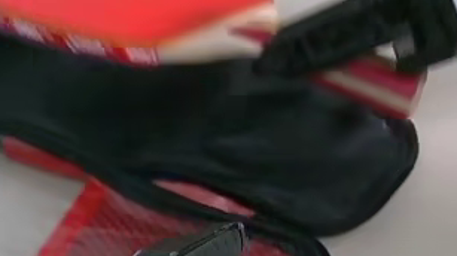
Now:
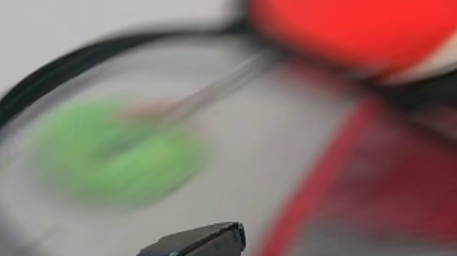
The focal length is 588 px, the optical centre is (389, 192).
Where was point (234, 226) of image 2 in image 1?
on the gripper
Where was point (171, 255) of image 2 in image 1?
on the gripper
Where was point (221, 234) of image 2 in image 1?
on the gripper
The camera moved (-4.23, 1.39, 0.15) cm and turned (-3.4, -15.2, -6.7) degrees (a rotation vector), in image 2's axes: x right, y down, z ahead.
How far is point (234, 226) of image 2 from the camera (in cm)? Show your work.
Match in image 1: it moves with the camera, so can't triangulate
Depth ≈ 10.3 cm
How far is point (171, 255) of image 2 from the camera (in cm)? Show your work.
Match in image 1: it moves with the camera, so can't triangulate
Depth ≈ 7.7 cm
